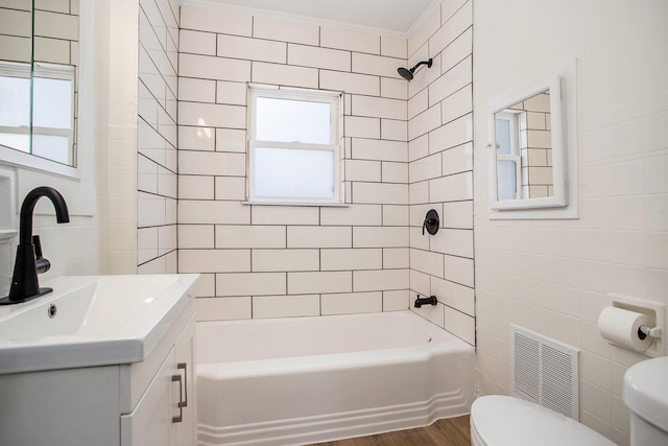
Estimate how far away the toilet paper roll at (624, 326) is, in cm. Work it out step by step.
Opposite edges: (597, 324), (652, 339)
Physical size ≈ 18.2 cm
Size in pixels = √((652 - 597)² + (339 - 324)²) = 57 px
Focal length ≈ 300 px
Distance = focal length × physical size / size in pixels = 300 × 18.2 / 57 = 95.8 cm
